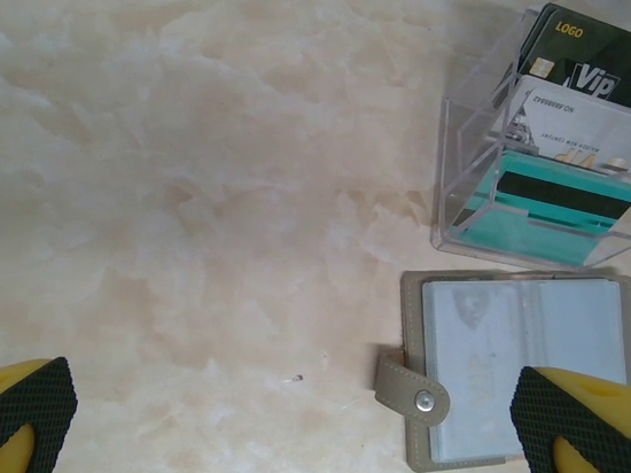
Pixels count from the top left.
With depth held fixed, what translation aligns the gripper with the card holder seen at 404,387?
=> 55 millimetres to the right / 99 millimetres down
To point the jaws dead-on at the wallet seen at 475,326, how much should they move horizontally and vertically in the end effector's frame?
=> 101 millimetres to the right / 90 millimetres down
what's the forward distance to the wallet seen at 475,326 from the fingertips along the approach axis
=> 130 millimetres
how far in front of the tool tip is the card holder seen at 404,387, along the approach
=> 95 millimetres
